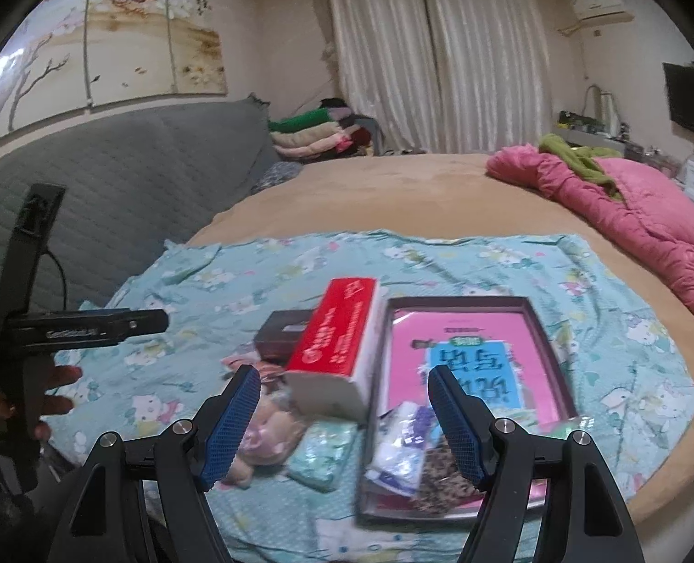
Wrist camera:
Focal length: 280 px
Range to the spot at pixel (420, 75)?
Approx. 210.9 centimeters
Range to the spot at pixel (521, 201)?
Approx. 78.8 centimeters
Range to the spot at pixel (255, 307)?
Approx. 50.5 centimeters
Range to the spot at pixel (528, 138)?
Approx. 224.7 centimeters
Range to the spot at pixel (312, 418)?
Approx. 28.0 centimeters
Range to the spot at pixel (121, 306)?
Approx. 52.0 centimeters
